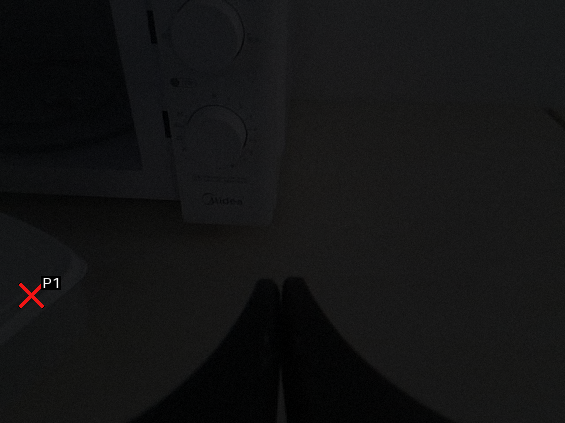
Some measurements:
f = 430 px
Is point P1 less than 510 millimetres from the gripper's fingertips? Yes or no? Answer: Yes.
